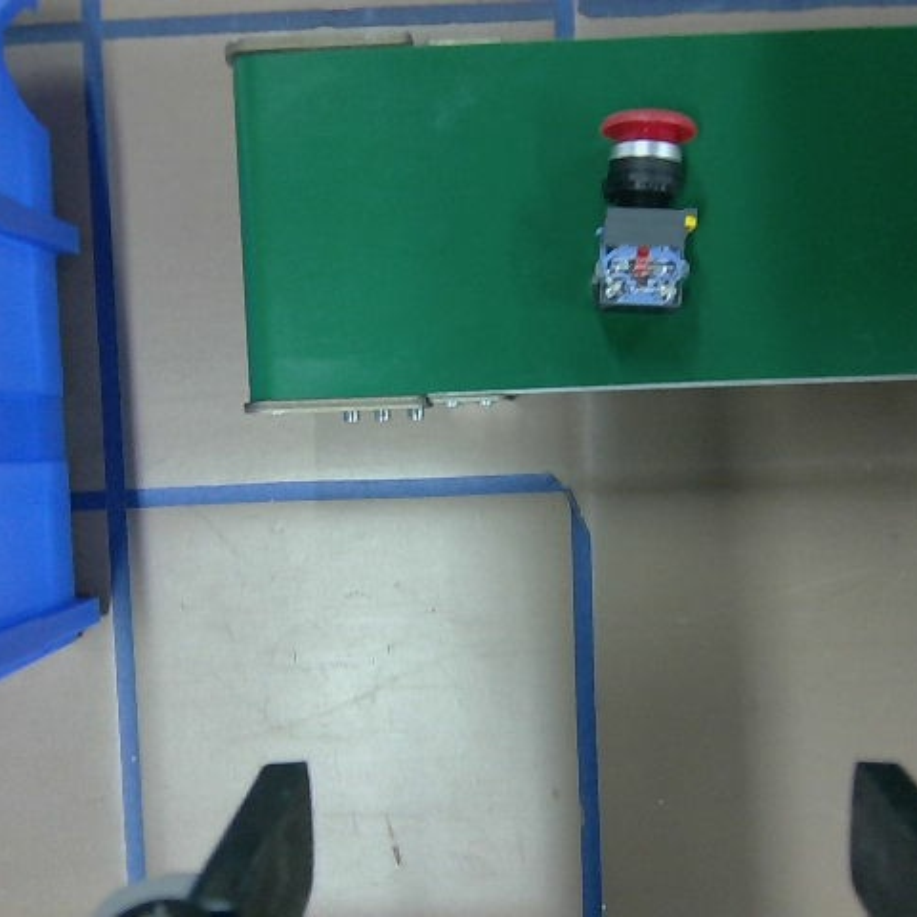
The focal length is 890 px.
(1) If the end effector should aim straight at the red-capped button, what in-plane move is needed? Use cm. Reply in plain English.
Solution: The lateral and vertical move bringing the gripper in line with the red-capped button is 4.7 centimetres right and 17.4 centimetres up.
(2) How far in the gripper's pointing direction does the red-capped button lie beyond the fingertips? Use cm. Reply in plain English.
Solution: Projected onto the approach axis, the distance from the fingertips to the red-capped button comes to 23.5 centimetres.
